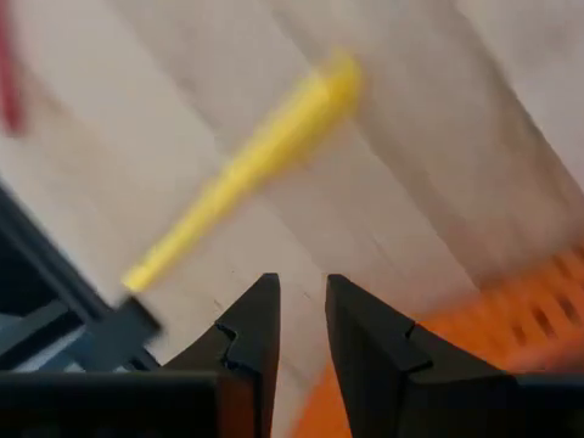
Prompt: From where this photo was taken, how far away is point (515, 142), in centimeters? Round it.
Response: Measured from the camera, point (515, 142) is 13 centimeters away.

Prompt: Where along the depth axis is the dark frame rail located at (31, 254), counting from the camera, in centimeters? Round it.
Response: The distance between the camera and the dark frame rail located at (31, 254) comes out to 19 centimeters.

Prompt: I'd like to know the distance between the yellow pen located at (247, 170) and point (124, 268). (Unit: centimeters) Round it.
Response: Straight-line distance, the yellow pen located at (247, 170) to point (124, 268): 8 centimeters.

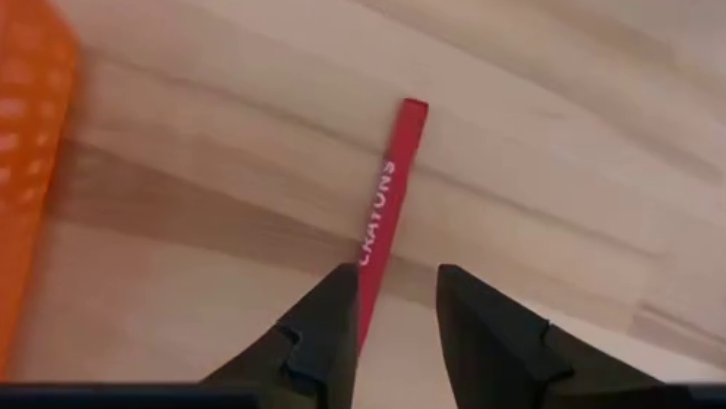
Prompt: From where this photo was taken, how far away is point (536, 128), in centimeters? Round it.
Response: Measured from the camera, point (536, 128) is 15 centimeters away.

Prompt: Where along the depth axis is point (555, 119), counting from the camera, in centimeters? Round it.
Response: The distance between the camera and point (555, 119) comes out to 15 centimeters.

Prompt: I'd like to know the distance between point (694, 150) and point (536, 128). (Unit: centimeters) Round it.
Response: Straight-line distance, point (694, 150) to point (536, 128): 6 centimeters.

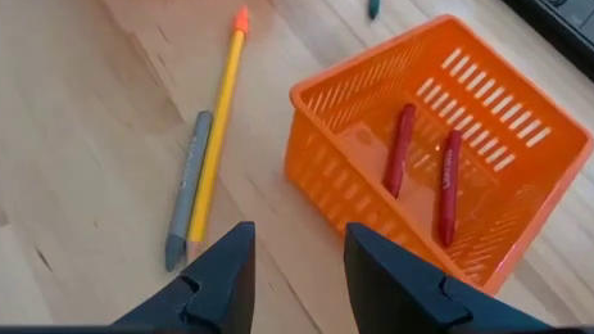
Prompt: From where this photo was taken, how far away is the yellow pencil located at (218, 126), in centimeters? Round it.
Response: Measured from the camera, the yellow pencil located at (218, 126) is 22 centimeters away.

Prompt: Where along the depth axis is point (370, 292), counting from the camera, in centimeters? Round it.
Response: The distance between the camera and point (370, 292) comes out to 9 centimeters.

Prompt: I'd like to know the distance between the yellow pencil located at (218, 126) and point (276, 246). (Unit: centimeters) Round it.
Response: Straight-line distance, the yellow pencil located at (218, 126) to point (276, 246): 7 centimeters.

